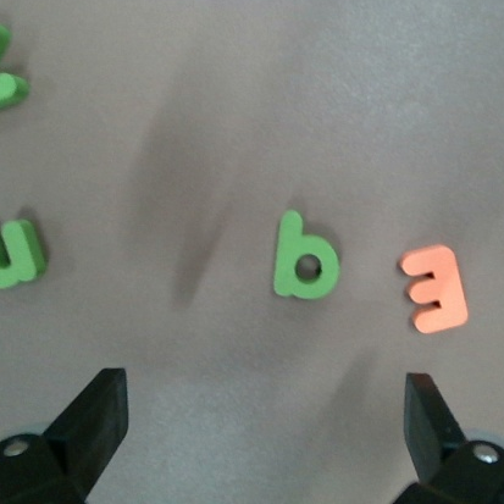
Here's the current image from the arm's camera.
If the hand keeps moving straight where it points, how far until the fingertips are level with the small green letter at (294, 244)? 2.2 cm
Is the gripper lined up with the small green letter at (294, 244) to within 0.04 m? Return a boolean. False
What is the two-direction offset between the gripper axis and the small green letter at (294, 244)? Right: 0.9 cm, up: 5.0 cm
